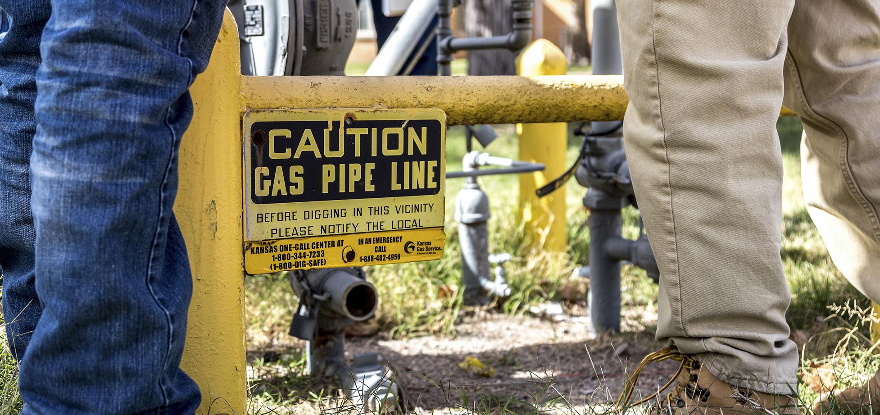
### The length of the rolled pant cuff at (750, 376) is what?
Approximately 0.19 m.

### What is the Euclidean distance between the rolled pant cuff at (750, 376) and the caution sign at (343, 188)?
Approximately 0.78 m.

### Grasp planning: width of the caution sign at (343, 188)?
Approximately 0.35 m.

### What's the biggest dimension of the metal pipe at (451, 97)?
Approximately 1.04 m.

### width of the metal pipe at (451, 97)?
Approximately 0.08 m.

